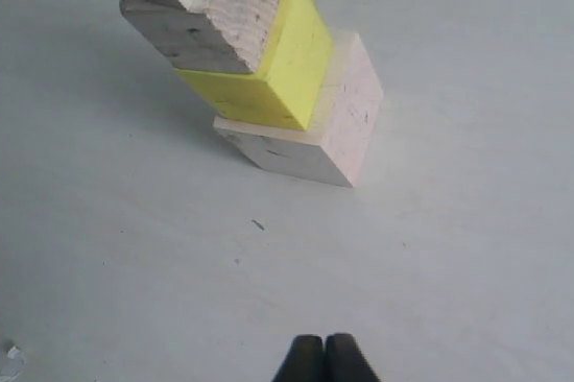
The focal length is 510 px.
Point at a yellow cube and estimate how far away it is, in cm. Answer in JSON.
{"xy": [276, 96], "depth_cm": 27.8}
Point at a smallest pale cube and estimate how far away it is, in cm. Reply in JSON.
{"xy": [325, 153], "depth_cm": 32.3}
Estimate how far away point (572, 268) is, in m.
0.317
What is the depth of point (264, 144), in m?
0.344
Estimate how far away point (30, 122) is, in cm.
52.3
